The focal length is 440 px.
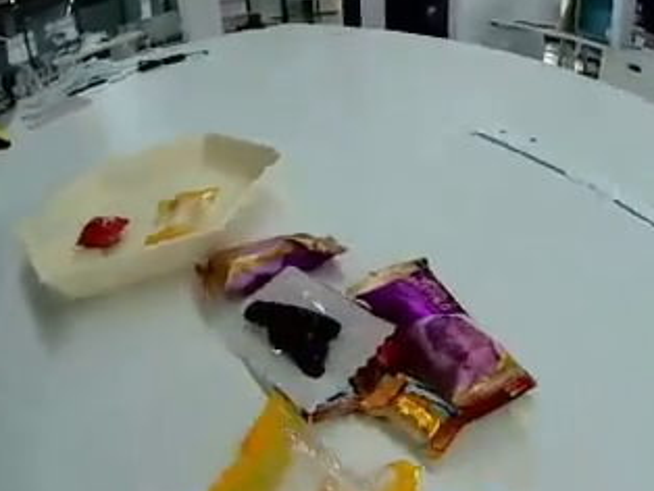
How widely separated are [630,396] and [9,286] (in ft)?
1.379

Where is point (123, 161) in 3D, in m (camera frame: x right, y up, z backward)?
(-0.192, 0.088, -0.388)

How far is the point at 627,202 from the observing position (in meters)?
0.326

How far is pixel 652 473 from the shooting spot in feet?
0.427

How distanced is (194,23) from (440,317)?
658.7 centimetres

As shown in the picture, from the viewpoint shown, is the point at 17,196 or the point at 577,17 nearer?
the point at 17,196

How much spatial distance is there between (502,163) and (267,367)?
30.5cm

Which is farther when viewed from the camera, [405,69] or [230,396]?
[405,69]

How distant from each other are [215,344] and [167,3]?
6.821 meters

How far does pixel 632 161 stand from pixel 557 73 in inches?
20.08

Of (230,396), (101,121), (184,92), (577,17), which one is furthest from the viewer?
(577,17)

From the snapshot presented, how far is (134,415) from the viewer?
0.180 m

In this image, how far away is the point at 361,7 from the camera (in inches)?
125.52

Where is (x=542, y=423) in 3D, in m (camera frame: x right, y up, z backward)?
(0.093, -0.072, -0.160)

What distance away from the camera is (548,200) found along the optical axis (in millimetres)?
324

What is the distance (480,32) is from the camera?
260.9cm

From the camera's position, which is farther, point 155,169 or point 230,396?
point 155,169

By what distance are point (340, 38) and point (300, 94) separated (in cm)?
69.9

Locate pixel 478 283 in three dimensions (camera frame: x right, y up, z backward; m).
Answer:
(0.086, -0.020, -0.242)

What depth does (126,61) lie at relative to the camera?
141.2 centimetres

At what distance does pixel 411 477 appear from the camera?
0.143 meters

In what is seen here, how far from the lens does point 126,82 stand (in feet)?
3.313

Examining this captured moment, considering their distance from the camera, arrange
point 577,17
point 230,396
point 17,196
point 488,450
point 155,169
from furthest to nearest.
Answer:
point 577,17 → point 17,196 → point 155,169 → point 230,396 → point 488,450
